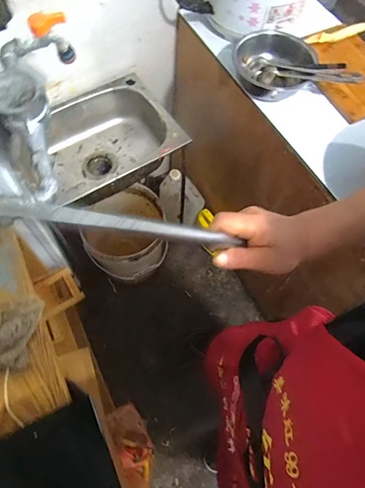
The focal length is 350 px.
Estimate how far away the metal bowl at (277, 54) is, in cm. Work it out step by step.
Edge pixels: (233, 63), (317, 63)
Real span ≈ 21.0 cm
Span in the image = 317 − 233 = 84 px
Distance = focal length × real span ÷ span in the image = 350 × 21.0 ÷ 84 = 87.5 cm
